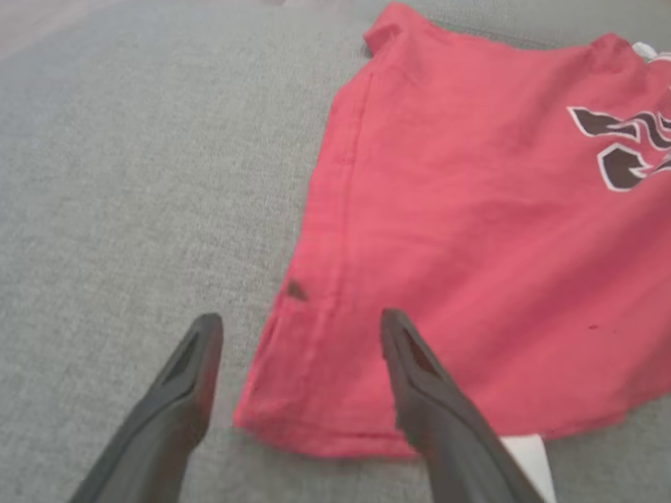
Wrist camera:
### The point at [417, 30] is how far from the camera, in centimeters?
30.8 cm.

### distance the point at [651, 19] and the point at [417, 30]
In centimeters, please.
47.9 cm.

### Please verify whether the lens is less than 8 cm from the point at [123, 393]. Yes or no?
No.

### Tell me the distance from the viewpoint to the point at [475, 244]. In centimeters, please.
16.5 cm.

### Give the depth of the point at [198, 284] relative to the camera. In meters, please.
0.142 m.

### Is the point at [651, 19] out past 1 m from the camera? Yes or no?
No.

